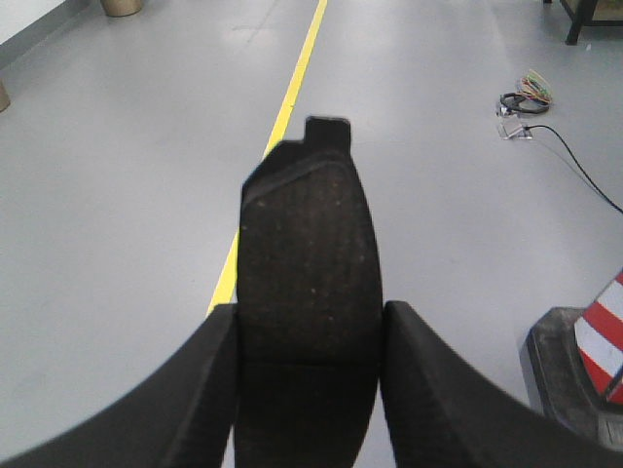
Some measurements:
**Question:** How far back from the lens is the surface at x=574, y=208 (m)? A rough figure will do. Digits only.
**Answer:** 1.61

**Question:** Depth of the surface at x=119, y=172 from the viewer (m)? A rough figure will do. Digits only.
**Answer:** 1.86

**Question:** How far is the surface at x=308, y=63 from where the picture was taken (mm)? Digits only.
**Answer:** 2472

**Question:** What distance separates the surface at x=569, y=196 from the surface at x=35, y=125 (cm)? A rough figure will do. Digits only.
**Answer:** 219

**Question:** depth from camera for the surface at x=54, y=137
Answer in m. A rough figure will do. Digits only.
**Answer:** 2.07

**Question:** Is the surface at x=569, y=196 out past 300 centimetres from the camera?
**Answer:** No.

